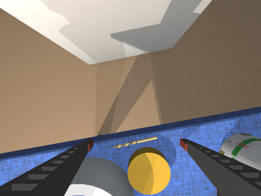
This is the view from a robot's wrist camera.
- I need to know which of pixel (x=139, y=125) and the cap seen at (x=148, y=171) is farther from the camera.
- Pixel (x=139, y=125) is deeper.
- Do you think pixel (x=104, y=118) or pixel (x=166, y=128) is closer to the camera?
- Pixel (x=166, y=128) sits closer.
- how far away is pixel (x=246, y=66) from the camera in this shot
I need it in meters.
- Roughly 0.817 m from the viewpoint.
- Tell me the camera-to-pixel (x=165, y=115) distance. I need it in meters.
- It's 0.842 m away.
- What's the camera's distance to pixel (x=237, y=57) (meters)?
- 0.816 m or so.
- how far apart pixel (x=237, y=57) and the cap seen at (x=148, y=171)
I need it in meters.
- About 0.999 m, straight-line.
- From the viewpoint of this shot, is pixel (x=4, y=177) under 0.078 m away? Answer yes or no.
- No
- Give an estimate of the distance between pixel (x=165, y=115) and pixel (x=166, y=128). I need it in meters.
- Close to 0.702 m.
